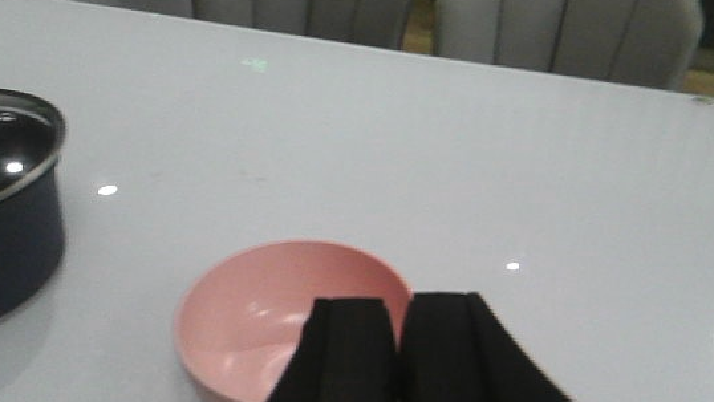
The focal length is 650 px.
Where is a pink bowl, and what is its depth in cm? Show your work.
Position in the image: (240, 320)
Opposite edges: (184, 362), (383, 263)
Span in pixels = √((383 - 184)² + (362 - 263)²) = 222 px
True span ≈ 13.0 cm
Distance from the camera = focal length · true span / span in pixels = 650 · 13.0 / 222 = 38.1 cm
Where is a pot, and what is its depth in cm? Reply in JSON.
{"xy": [12, 129], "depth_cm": 48.3}
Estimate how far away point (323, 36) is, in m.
1.42
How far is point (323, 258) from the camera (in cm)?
42.2
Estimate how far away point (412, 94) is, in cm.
79.7
